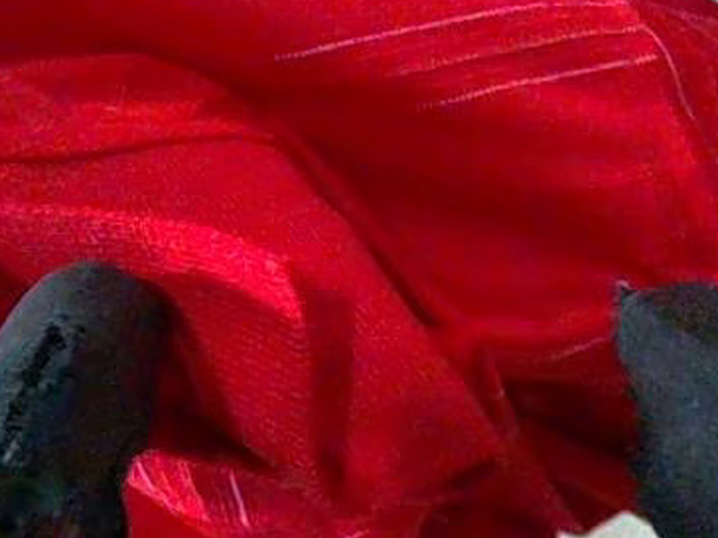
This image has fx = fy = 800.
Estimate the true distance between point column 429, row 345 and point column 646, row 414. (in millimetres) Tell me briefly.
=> Roughly 25 mm in a straight line.
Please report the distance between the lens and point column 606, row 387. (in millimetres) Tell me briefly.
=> I'd estimate 102 mm.
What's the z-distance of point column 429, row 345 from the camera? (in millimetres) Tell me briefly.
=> About 94 mm from the camera.
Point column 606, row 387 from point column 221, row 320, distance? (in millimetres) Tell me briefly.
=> approx 50 mm
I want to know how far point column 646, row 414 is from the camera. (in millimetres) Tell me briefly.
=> 90 mm.
